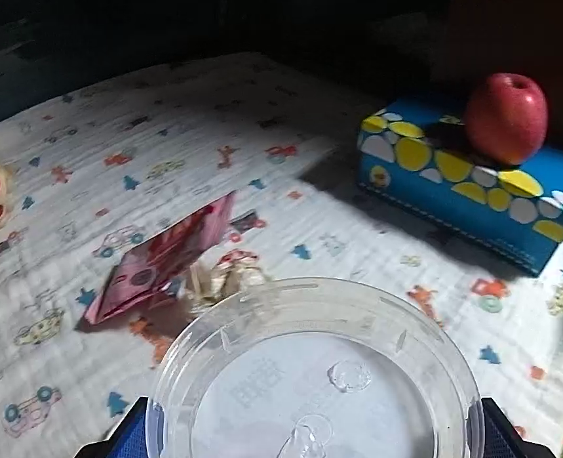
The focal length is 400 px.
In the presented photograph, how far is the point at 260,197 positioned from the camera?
1.357ft

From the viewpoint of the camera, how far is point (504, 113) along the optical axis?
0.299m

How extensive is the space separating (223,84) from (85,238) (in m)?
0.391

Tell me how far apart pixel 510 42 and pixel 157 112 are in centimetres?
48.1

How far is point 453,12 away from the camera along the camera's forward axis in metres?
0.413

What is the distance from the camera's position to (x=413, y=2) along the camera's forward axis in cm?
56.0

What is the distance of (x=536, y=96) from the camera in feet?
0.989

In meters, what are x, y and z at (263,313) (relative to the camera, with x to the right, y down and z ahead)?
(-0.006, 0.027, 0.128)

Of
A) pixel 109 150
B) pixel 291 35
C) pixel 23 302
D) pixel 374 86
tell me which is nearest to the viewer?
pixel 23 302

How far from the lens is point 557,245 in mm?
308

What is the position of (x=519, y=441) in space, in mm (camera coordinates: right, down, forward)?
(58, 50, 76)

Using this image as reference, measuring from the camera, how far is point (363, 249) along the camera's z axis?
0.362 meters

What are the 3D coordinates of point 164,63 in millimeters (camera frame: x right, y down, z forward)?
(-222, -315, 695)

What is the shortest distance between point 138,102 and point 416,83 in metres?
0.449

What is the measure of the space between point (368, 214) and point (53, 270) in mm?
307

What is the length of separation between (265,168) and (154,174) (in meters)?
0.126

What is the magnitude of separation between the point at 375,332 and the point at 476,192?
26.6 centimetres

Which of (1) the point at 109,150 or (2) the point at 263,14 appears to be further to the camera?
(2) the point at 263,14

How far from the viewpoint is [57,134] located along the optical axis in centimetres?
51.9

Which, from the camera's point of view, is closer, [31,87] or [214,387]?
[214,387]

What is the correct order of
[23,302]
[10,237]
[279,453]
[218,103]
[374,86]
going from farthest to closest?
1. [374,86]
2. [218,103]
3. [10,237]
4. [23,302]
5. [279,453]

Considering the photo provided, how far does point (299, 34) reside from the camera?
742 millimetres

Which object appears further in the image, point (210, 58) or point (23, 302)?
point (210, 58)
